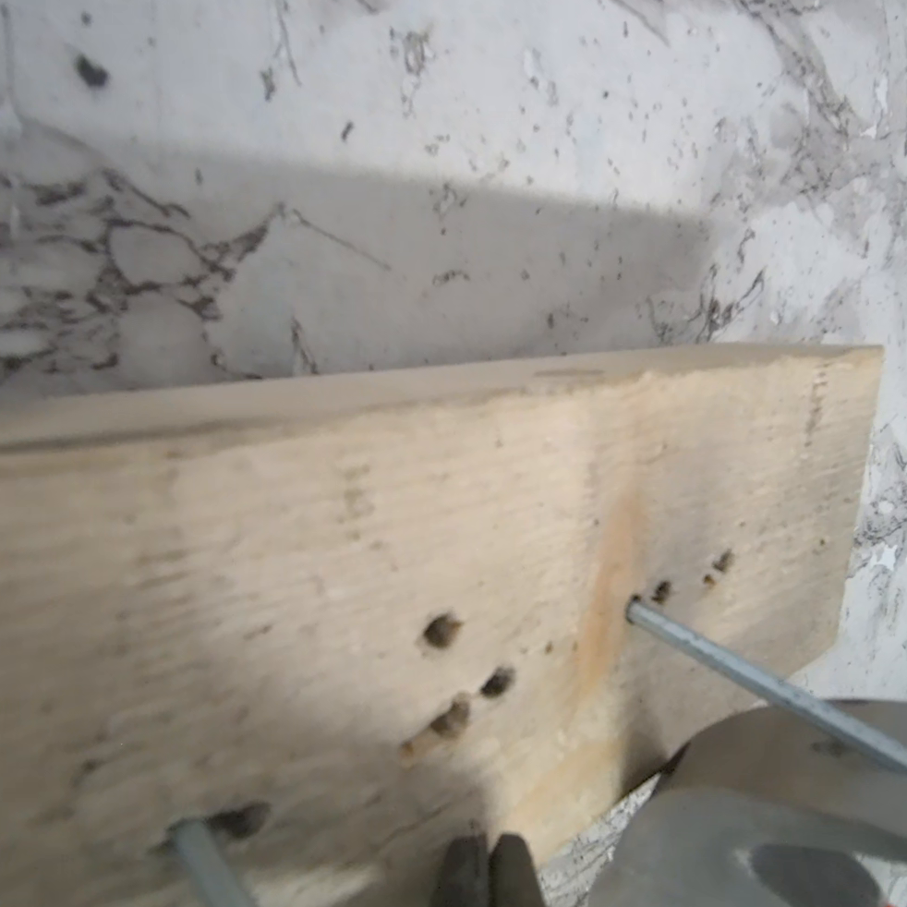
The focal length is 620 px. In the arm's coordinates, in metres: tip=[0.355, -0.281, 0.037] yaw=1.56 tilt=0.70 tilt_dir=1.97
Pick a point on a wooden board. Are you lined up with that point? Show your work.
Wooden board: at (62, 624)
Going straight down, the gripper lands at: (379, 773)
Offset right in the image ≈ -0.047 m
Offset up in the image ≈ 0.050 m
Image right, in the arm's axes = (cos(yaw), sin(yaw)) = (cos(1.56), sin(1.56)) = (0.011, 1.000)
Image up, in the arm's axes = (-sin(yaw), cos(yaw)) = (-1.000, 0.011)
Move = offset right × image right + offset up × image up = -0.047 × (0.011, 1.000) + 0.050 × (-1.000, 0.011) = (-0.051, -0.046) m
Goal = tip + move = (0.355, -0.281) + (-0.051, -0.046) = (0.304, -0.327) m
Length of the move = √((-0.051)² + (-0.046)²) = 0.069 m
Lined up (within 0.02 m)? 0.069 ≥ 0.02, so no
